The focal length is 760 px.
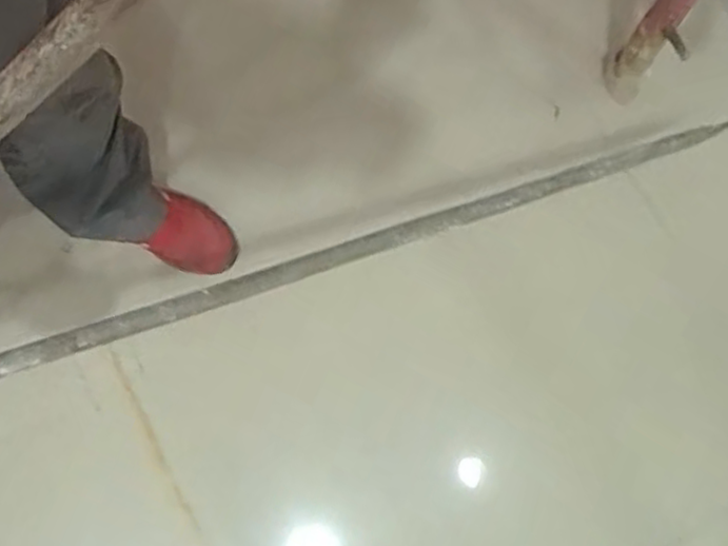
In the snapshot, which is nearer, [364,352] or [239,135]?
[239,135]

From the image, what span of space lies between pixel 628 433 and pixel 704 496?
0.432 feet

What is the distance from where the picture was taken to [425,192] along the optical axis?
1.120 metres

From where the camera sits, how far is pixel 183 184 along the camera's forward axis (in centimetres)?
114.7

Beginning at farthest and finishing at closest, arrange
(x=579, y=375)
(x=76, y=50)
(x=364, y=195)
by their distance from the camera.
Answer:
(x=579, y=375) > (x=364, y=195) > (x=76, y=50)

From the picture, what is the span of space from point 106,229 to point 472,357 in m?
0.630

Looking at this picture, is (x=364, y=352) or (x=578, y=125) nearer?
(x=578, y=125)

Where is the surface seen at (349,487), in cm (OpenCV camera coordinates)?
(-2.4, 34.2, 122.9)

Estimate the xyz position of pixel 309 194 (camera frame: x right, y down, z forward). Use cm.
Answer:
(-8.2, -11.7, 113.6)

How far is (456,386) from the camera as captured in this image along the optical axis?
1.279 m

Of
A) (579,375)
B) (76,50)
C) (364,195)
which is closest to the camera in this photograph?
(76,50)

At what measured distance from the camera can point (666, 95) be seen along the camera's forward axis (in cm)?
117.4

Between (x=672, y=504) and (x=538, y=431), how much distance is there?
21.2 centimetres

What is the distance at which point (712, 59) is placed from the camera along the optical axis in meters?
1.164

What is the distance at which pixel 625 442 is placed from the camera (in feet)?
3.939

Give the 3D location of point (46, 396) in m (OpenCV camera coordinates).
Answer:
(-0.460, 0.179, 1.091)

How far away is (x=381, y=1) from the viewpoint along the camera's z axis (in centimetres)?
118.5

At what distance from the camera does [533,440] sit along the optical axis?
1229mm

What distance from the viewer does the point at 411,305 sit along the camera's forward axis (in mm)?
1312

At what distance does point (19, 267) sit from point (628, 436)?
0.964 metres

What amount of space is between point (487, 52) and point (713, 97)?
0.343 meters

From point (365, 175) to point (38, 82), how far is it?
0.823m
